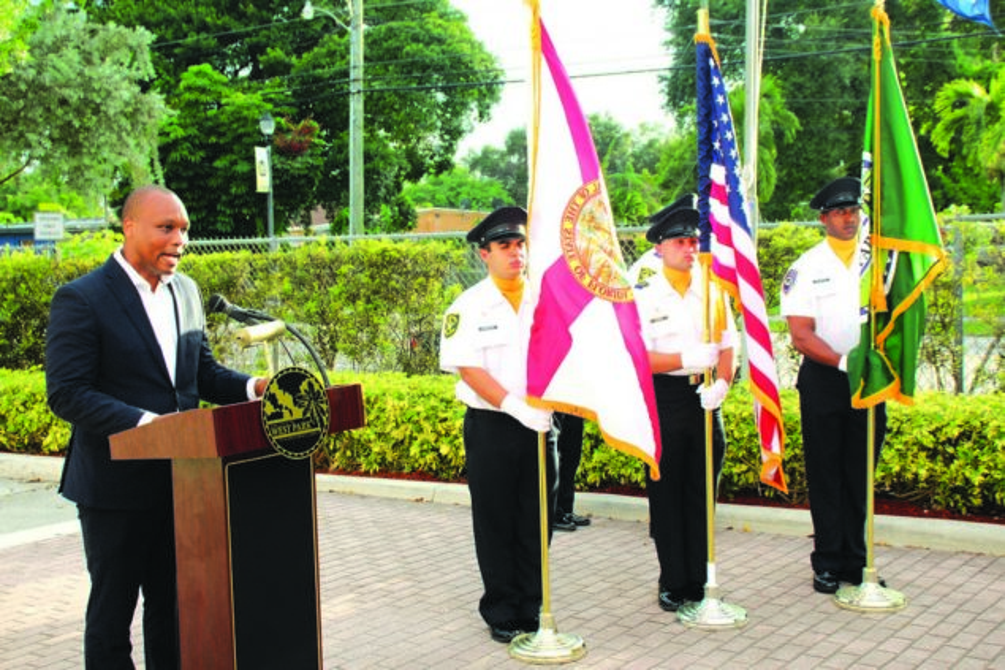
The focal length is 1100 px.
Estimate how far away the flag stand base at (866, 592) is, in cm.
582.4
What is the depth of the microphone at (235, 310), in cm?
386.8
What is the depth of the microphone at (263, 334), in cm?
366.2
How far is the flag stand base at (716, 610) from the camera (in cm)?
564.5
